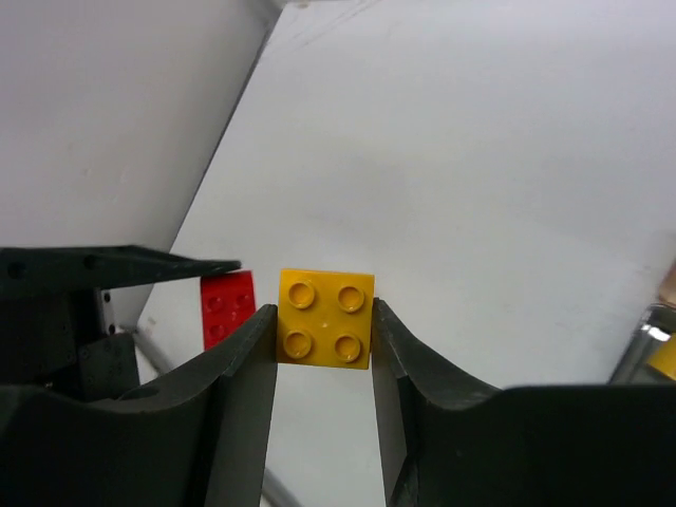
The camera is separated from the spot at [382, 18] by 0.639 metres.
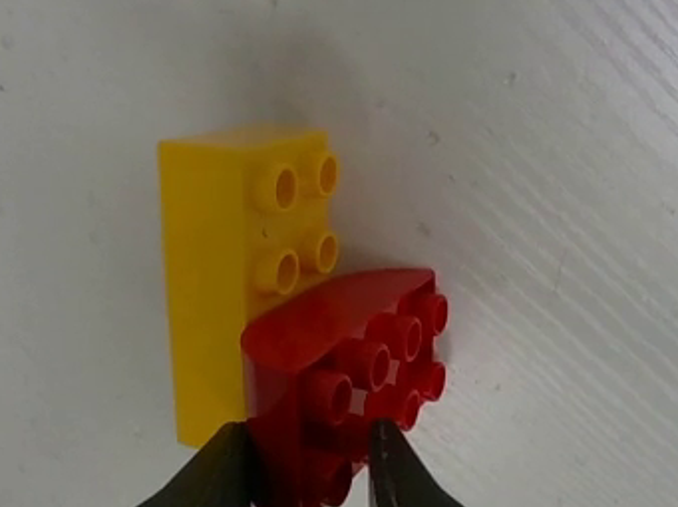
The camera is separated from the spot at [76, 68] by 0.183 metres.
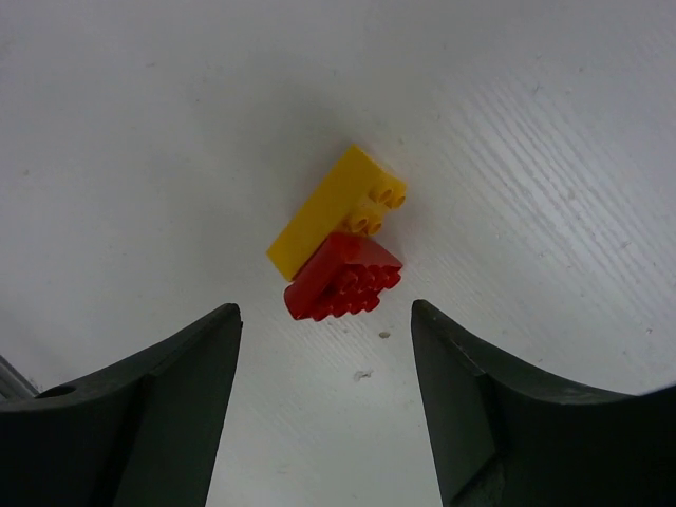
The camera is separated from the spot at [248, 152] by 0.208 metres.
